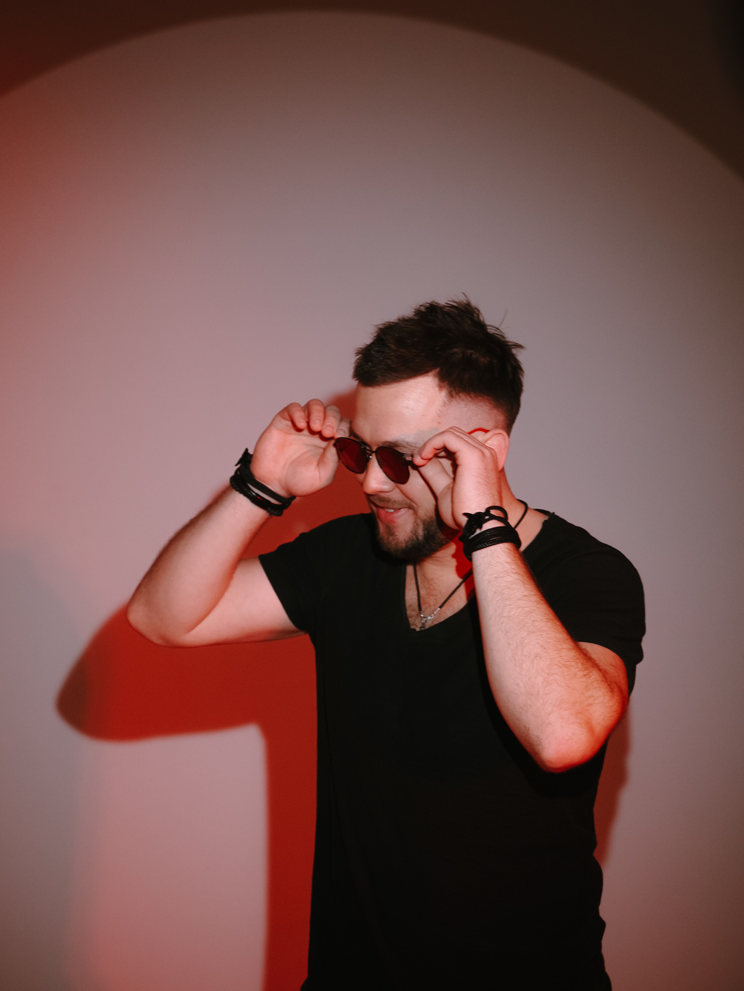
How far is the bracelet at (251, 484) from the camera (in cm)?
254.0
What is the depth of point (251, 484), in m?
2.52
